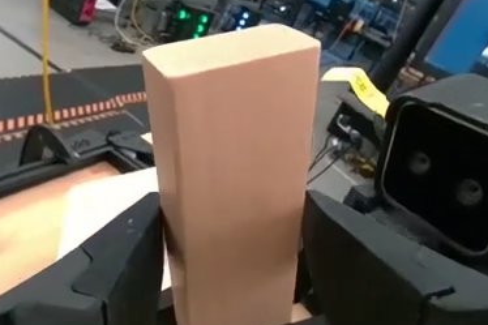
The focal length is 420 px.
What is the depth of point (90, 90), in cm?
268.5
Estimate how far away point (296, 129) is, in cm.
8.7
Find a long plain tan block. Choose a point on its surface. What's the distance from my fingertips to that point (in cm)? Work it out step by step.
Where the fingertips would meet: at (230, 216), depth: about 11.0 cm
Long plain tan block: at (230, 179), depth: about 8.8 cm
Forward = object depth - fingertip depth = 8.8 - 11.0 = -2.2 cm
Right of the fingertips: about -0.2 cm
Down from the fingertips: about -1.1 cm
Total distance = sqrt(forward^2 + right^2 + down^2) = sqrt((-2.2)^2 + (-0.2)^2 + (-1.1)^2) = 2.5 cm
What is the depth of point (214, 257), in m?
0.096
